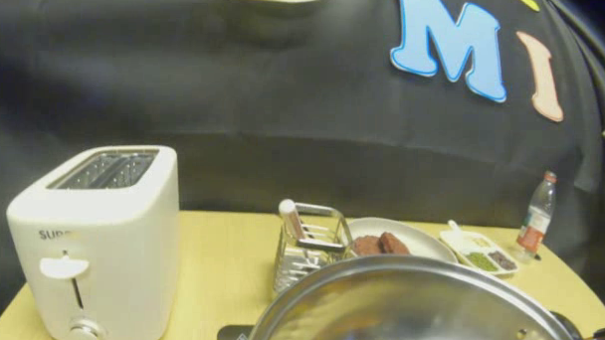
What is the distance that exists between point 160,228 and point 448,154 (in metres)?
0.672

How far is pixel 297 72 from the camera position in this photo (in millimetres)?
579

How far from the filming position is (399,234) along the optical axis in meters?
0.624

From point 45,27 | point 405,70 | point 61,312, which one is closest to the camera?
point 61,312

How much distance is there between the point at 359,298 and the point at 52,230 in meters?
0.251

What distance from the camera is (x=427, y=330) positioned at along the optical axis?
24.3 cm

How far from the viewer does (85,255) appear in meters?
0.190

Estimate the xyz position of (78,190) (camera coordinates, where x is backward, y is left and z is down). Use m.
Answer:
(-0.224, 0.190, 0.012)

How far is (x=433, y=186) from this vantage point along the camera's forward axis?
72.4cm

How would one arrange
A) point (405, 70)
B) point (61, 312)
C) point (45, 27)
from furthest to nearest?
point (405, 70) → point (45, 27) → point (61, 312)

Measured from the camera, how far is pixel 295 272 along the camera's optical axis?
36.3 centimetres

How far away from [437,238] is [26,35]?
3.120ft

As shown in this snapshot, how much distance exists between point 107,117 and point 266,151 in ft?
0.988

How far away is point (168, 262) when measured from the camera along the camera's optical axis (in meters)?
0.304

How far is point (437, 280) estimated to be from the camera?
0.255 meters

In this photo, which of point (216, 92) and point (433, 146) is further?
point (433, 146)

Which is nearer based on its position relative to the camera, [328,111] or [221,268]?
[221,268]

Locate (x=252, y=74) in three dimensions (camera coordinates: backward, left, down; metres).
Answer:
(-0.553, 0.077, -0.199)

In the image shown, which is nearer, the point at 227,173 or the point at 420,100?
the point at 227,173

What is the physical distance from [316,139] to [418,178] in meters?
0.266

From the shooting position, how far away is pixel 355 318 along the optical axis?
231 millimetres

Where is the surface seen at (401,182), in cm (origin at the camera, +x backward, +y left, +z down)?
(-70.1, -22.7, 2.0)

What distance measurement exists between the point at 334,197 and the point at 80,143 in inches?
20.48
